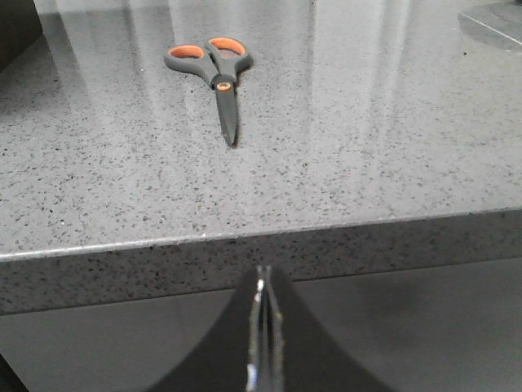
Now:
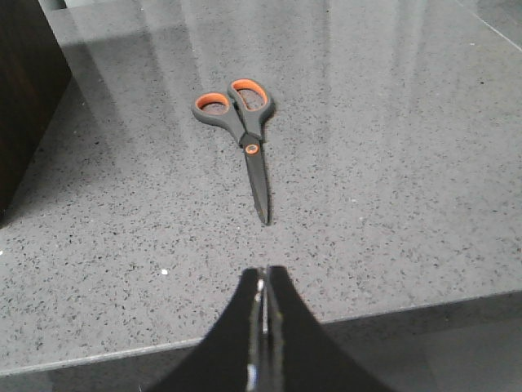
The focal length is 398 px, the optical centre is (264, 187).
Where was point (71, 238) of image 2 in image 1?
[5, 152]
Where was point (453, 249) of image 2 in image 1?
[438, 172]
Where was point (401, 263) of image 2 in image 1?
[381, 182]
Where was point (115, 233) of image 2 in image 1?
[57, 149]
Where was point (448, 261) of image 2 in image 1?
[433, 182]
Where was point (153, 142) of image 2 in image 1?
[118, 82]
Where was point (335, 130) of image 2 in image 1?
[314, 80]
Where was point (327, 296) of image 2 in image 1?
[295, 206]
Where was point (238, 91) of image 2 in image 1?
[215, 46]
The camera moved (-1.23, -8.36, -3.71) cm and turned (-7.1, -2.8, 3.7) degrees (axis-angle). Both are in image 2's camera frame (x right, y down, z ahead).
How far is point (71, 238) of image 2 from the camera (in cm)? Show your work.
Same point in image 1: (5, 152)
Lens distortion: small
With the camera's turn undone = (5, 152) rotated by (7.1, 2.8, -3.7) degrees = (25, 119)
Shift in y = 119 − 238 = -119 px
Pixels from centre = 119 − 187 = -68 px
Depth = (focal length × move down − pixels from centre × move ahead) / shift = (398 × (-8.36) − (-68) × (-3.71)) / (-119) = (-3327.28 − 252.28) / (-119) = -3579.56 / (-119) = 30.1 cm
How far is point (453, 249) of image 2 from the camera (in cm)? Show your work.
Same point in image 1: (438, 172)
Lens distortion: small
With the camera's turn undone = (438, 172) rotated by (7.1, 2.8, -3.7) degrees = (461, 109)
Shift in y = 109 − 249 = -140 px
Pixels from centre = 109 − 187 = -78 px
Depth = (focal length × move down − pixels from centre × move ahead) / shift = (398 × (-8.36) − (-78) × (-3.71)) / (-140) = (-3327.28 − 289.38) / (-140) = -3616.66 / (-140) = 25.8 cm
